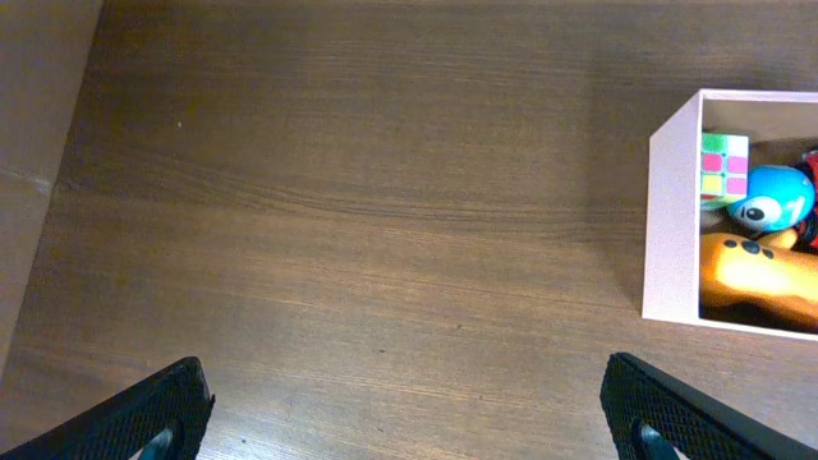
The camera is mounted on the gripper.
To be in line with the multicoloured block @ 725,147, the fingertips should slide 277 mm right.
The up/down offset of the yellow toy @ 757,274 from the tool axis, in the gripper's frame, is 105 mm down.
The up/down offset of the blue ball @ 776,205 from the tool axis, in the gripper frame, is 62 mm down.
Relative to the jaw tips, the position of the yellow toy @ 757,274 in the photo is higher.
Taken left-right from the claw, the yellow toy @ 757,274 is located 280 mm right.
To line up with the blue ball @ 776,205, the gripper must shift right.
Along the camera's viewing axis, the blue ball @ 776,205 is 349 mm out.
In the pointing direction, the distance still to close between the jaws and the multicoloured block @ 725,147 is 286 mm.
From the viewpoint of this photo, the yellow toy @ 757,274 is 331 mm away.
